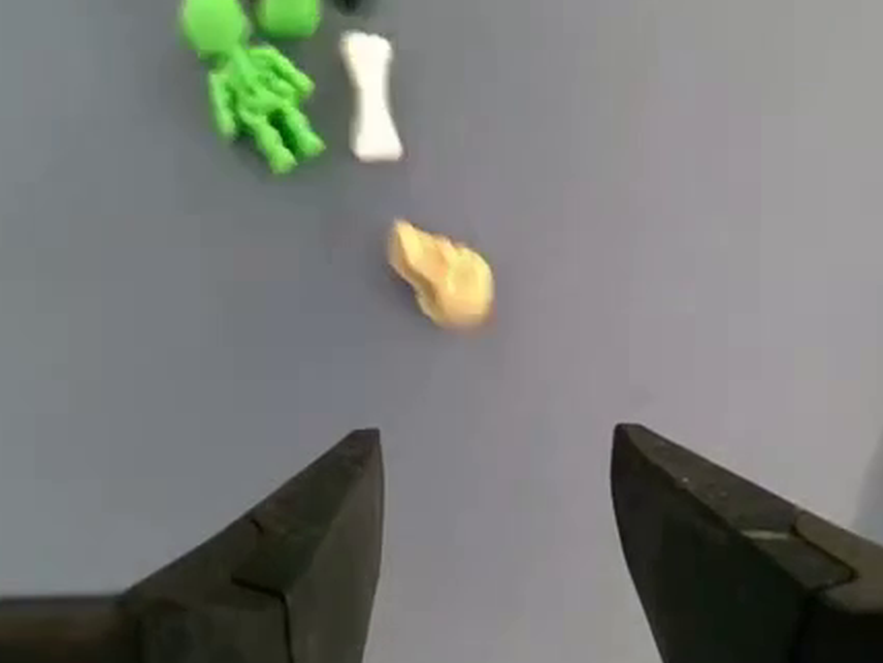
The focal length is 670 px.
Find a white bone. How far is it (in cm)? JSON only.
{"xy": [364, 48], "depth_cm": 13.3}
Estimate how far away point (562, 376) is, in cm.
15.6
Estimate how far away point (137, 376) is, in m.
0.130
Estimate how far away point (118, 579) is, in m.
0.131
